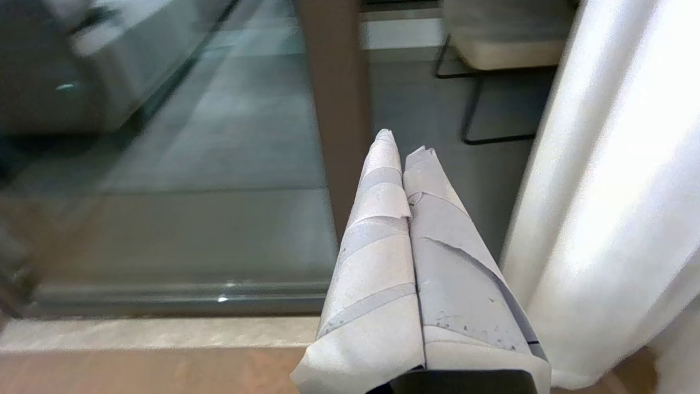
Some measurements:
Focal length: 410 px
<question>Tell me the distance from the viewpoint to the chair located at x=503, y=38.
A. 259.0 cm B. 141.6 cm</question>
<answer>B</answer>
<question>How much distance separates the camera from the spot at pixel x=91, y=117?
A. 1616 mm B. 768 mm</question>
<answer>B</answer>
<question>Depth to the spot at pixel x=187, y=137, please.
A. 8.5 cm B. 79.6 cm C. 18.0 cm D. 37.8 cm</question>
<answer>B</answer>
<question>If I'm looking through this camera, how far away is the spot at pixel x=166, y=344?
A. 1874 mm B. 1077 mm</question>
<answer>B</answer>
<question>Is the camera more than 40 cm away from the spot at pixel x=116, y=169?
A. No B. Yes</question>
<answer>B</answer>
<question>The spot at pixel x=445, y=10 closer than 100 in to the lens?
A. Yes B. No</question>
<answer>A</answer>
